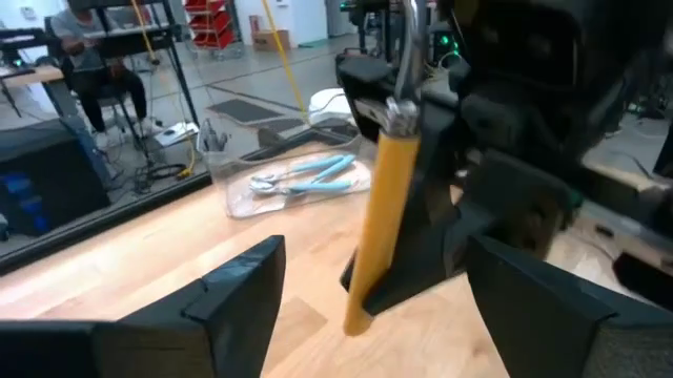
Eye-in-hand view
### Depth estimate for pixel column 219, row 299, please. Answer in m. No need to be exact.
0.06 metres

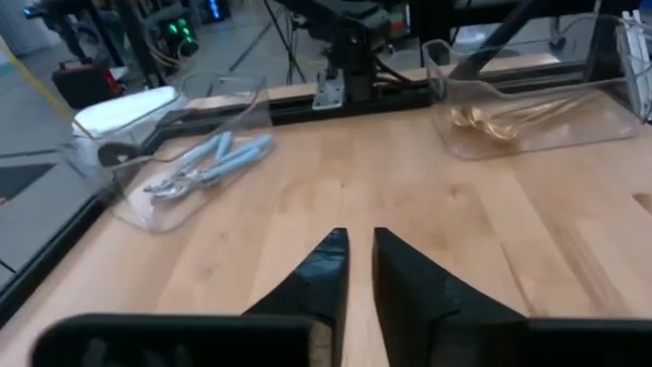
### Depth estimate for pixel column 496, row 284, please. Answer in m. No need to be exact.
0.30 metres

